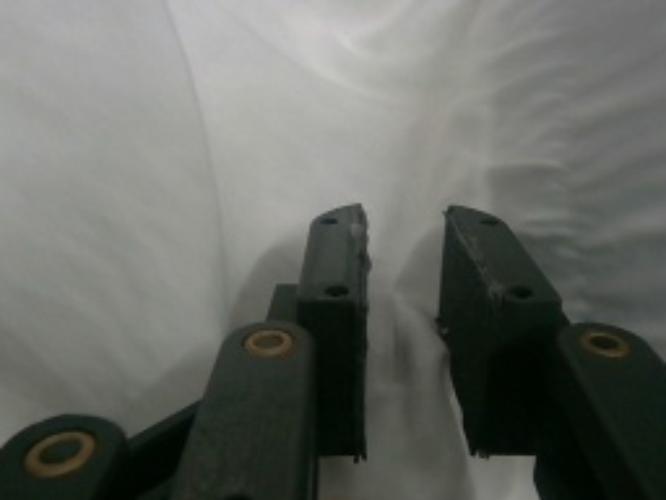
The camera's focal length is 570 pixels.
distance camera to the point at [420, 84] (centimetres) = 18
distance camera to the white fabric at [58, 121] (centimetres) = 14
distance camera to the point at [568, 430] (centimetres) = 7
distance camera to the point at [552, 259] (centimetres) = 17
